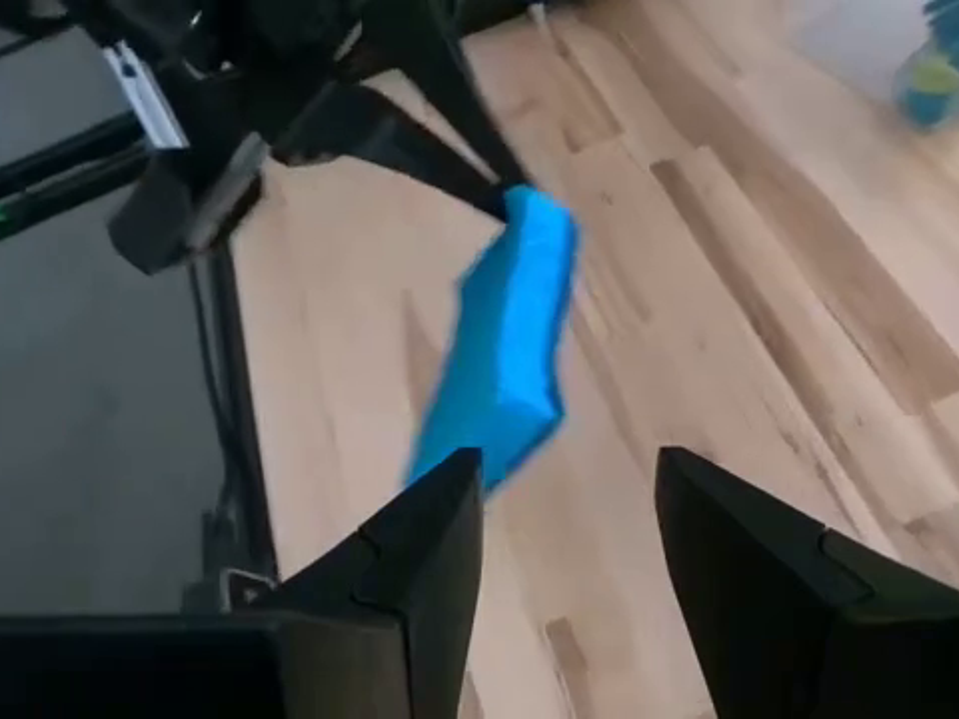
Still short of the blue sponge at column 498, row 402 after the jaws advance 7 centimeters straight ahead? Nope
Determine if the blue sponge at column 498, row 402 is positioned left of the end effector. Yep
